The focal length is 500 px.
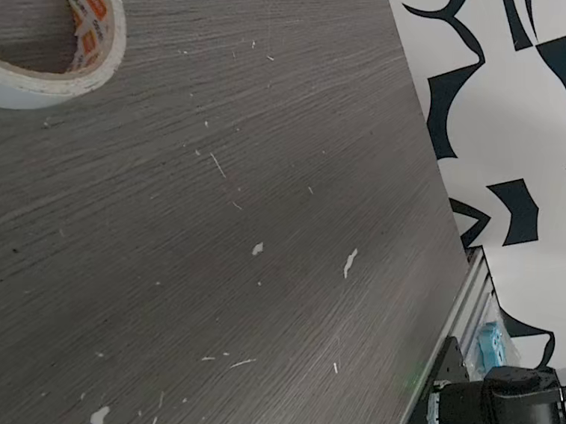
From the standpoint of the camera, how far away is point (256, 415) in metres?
0.342

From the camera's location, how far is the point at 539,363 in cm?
75.7

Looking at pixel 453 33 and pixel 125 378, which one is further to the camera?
pixel 453 33

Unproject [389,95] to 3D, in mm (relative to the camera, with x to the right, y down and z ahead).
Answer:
(123, -127, 586)

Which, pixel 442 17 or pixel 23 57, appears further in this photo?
pixel 442 17

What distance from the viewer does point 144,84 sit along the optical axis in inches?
13.09

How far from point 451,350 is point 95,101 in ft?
1.451

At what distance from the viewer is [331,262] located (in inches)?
17.17

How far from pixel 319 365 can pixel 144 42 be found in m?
0.231

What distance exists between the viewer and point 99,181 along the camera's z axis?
30.0cm

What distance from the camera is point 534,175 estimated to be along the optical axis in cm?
66.4

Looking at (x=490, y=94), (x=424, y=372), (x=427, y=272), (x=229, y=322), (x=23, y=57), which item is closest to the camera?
(x=23, y=57)

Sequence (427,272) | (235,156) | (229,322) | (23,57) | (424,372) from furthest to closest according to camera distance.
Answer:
1. (427,272)
2. (424,372)
3. (235,156)
4. (229,322)
5. (23,57)

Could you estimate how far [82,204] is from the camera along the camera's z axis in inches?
11.46

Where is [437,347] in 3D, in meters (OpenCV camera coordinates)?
(0.178, 0.150, 0.567)

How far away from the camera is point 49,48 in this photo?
0.965 ft

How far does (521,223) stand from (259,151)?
47.9 centimetres

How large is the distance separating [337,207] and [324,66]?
0.412 ft

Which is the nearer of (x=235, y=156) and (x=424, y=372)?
(x=235, y=156)

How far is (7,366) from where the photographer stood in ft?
0.828

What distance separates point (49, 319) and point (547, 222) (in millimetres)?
632

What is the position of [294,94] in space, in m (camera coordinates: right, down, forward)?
(0.015, -0.090, 0.444)

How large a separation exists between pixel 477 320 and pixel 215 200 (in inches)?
18.71
